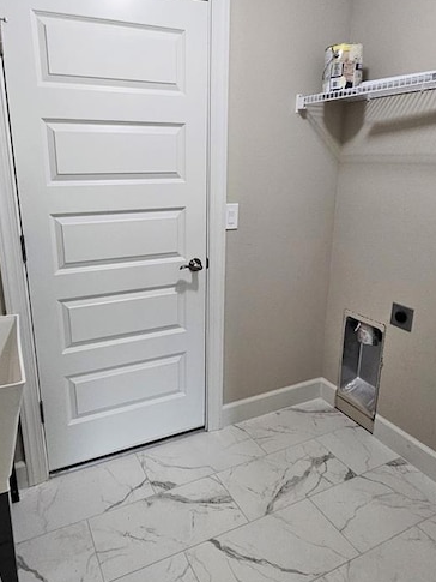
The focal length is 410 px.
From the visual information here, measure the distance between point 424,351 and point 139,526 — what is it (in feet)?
4.81

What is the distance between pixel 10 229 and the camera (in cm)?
153

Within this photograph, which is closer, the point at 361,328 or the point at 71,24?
the point at 71,24

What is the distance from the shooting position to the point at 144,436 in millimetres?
2100

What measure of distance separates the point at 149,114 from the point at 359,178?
3.72ft

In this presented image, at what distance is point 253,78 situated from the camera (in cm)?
186

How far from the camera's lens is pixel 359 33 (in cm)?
201

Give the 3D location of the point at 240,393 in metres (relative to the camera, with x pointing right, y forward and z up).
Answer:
(0.11, 2.32, -0.56)

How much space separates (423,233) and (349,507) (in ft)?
4.04

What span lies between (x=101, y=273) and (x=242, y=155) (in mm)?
869

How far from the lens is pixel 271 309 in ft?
7.48

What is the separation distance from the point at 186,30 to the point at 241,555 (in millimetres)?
2092

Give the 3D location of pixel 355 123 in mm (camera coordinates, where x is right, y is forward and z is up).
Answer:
(693, 2103, 867)

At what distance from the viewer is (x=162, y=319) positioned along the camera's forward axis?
6.47ft

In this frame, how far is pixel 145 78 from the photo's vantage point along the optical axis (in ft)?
5.34

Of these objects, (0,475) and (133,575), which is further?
(133,575)

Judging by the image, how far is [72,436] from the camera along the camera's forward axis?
74.8 inches

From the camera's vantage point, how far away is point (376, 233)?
6.87 ft

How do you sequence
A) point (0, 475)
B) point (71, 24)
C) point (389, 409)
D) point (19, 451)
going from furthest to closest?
point (389, 409)
point (19, 451)
point (71, 24)
point (0, 475)

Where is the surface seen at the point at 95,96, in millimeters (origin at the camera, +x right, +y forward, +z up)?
(-494, 1555, 778)

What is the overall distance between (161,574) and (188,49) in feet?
6.71

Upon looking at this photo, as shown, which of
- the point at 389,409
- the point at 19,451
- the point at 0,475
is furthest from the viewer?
the point at 389,409
